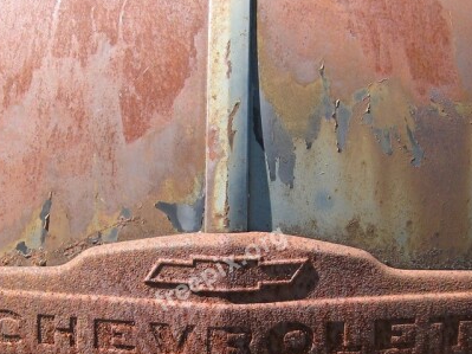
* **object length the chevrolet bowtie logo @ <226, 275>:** 10.5 centimetres.
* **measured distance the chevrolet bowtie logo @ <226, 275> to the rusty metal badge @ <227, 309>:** 2.3 centimetres.
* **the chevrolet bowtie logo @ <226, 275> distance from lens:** 100.4 centimetres.
